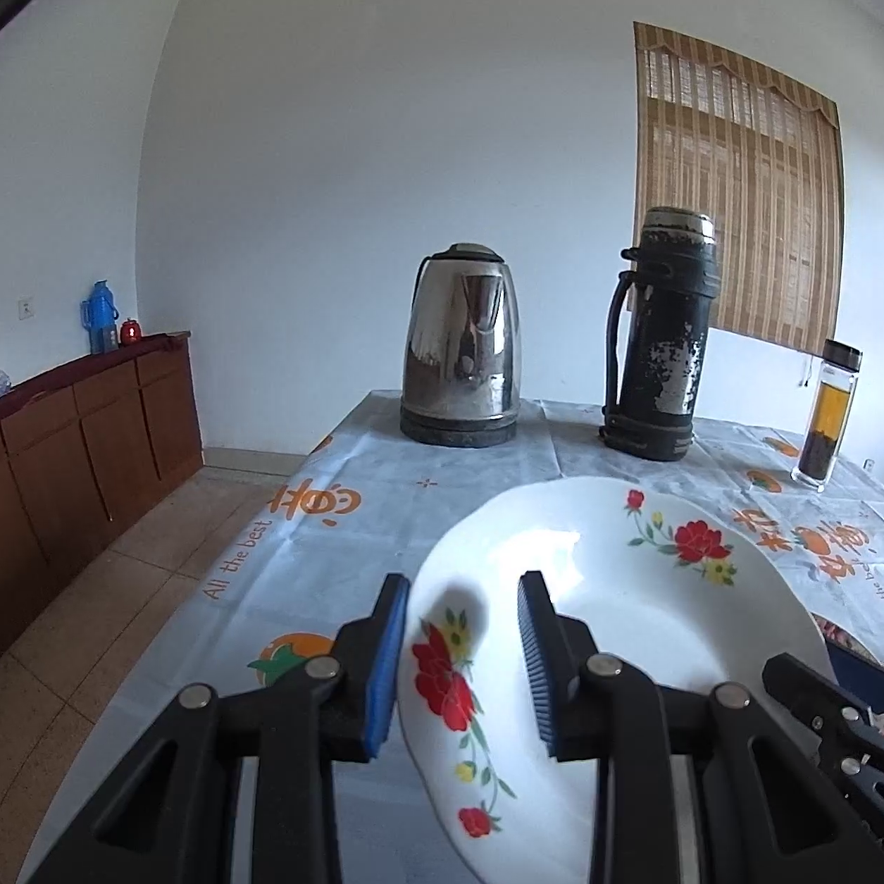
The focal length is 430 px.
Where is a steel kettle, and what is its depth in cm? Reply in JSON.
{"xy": [463, 341], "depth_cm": 49.1}
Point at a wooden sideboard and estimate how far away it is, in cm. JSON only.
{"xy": [119, 437], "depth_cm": 145.9}
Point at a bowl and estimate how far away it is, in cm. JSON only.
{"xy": [675, 592], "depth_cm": 16.3}
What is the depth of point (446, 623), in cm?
11.6
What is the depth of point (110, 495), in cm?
142.7
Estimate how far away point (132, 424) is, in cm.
153.4
